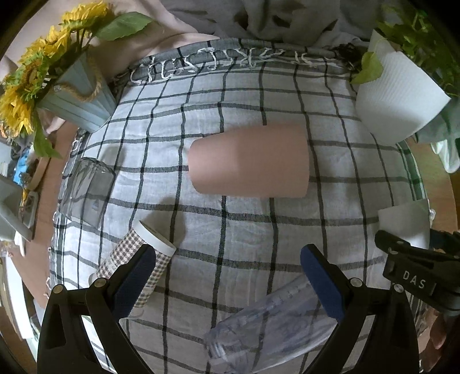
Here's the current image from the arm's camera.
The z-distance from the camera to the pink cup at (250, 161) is 14.6 cm.
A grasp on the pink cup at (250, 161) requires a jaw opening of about 6.9 cm.
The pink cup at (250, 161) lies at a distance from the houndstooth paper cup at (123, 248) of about 14.4 cm.
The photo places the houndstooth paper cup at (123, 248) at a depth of 14.4 cm.
